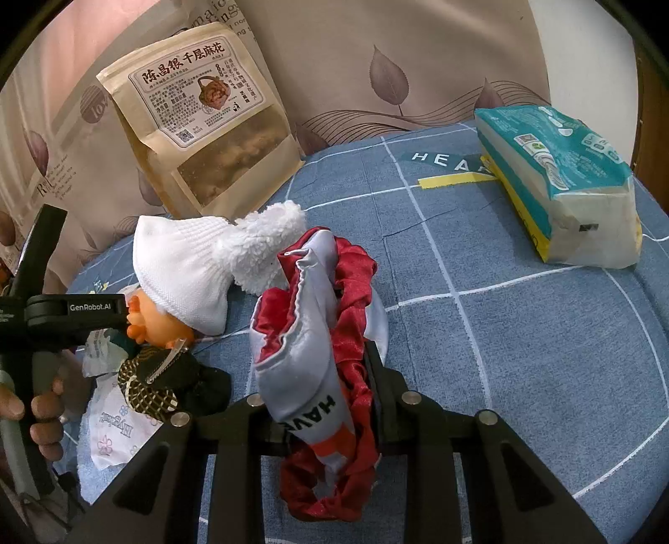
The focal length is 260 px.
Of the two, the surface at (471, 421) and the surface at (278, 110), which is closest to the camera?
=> the surface at (471, 421)
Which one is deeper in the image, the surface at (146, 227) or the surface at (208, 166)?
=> the surface at (208, 166)
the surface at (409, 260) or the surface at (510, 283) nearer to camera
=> the surface at (510, 283)
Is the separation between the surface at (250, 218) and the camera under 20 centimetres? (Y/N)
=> Y
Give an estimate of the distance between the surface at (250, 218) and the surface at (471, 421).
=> 14.1 centimetres
